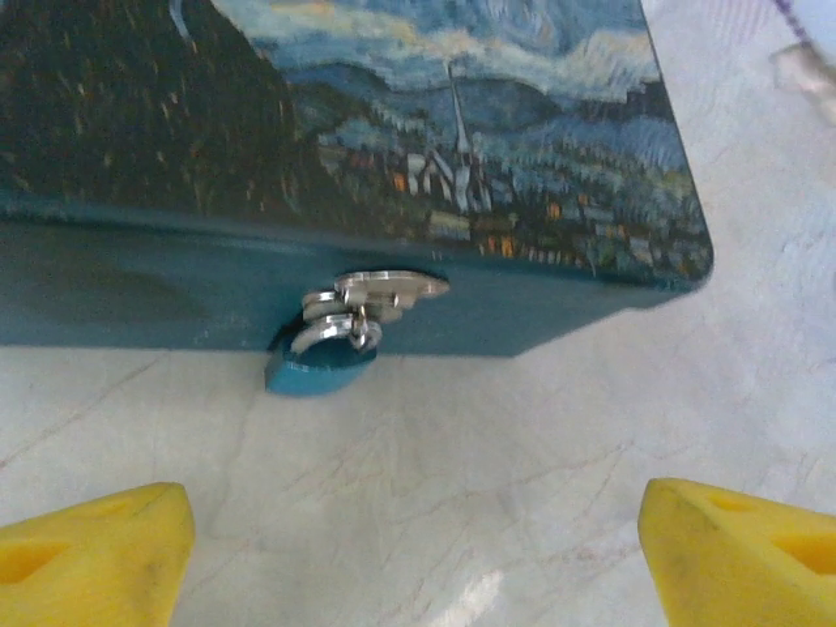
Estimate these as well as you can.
Input: Can you tell me how I should move the hand, sideways, vertically and forward or back, to get to the hasp @ (387, 284)? Reply in plain English.
Output: In the tool frame, the hasp @ (387, 284) is offset from the fingertips by 0.5 centimeters left, 3.6 centimeters up and 2.0 centimeters forward.
Input: Does the end effector need a leftward or rightward shift to align with the padlock @ (318, 362)? Reply in plain English.
Output: To line up with the padlock @ (318, 362), the gripper must shift left.
Input: Operator question: how far should I jog the arm left/right and up/down to center on the night-sky tin @ (392, 118)? Reply in plain English.
Output: You point straight at the night-sky tin @ (392, 118) after moving 0.4 centimeters left and 6.3 centimeters up.
Input: How much does the wrist need to advance for the fingertips to be even with the night-sky tin @ (392, 118)? Reply in plain English.
Output: The approach depth from the fingertips to the night-sky tin @ (392, 118) is about 3.4 centimeters.
